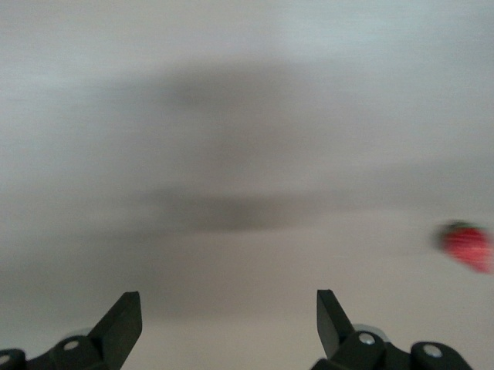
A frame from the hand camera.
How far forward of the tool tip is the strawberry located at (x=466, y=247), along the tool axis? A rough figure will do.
7 centimeters.
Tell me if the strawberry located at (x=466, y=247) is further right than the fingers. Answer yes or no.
Yes.
